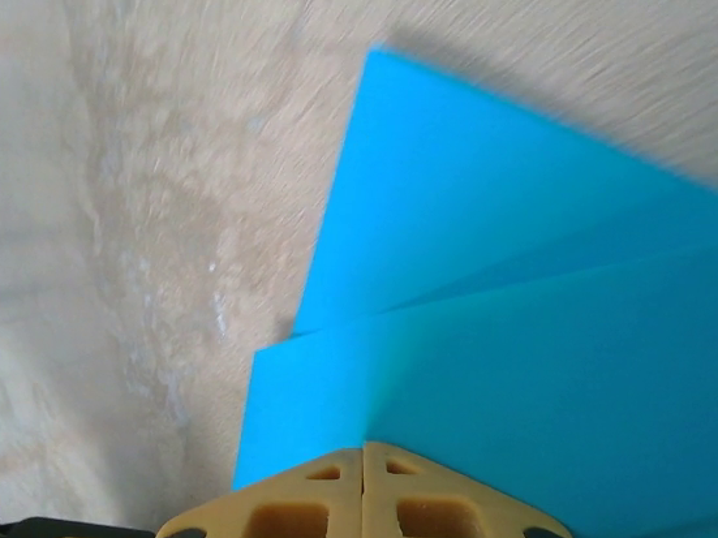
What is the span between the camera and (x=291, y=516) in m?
0.07

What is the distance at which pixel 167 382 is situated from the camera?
0.486ft

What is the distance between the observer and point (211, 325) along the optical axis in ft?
0.41

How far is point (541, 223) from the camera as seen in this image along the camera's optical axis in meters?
0.06

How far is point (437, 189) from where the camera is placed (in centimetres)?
7.3

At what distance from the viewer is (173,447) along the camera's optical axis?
15.3 cm

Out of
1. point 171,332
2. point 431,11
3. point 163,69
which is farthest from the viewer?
point 171,332

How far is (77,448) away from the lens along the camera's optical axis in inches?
8.87

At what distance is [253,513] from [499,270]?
0.05 meters

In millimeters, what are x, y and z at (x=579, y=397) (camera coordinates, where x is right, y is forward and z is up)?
(28, 63, -16)

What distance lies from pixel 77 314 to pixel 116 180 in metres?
0.07

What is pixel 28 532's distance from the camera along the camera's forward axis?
0.14 metres

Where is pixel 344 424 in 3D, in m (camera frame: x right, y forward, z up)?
(-0.003, 0.094, -0.029)

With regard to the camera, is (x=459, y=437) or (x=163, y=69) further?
(x=163, y=69)

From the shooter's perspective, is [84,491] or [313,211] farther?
[84,491]

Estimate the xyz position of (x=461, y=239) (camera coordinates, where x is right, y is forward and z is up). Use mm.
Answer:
(14, 71, 4)

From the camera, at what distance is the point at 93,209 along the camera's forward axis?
0.16 m

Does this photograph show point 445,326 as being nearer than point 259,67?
Yes

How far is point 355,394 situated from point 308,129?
47 millimetres

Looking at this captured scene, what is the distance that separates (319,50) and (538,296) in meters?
0.05

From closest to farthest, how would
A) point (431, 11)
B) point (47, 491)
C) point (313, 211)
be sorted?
point (431, 11) → point (313, 211) → point (47, 491)

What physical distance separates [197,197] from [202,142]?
0.50 inches

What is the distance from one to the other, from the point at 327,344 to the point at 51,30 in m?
0.14
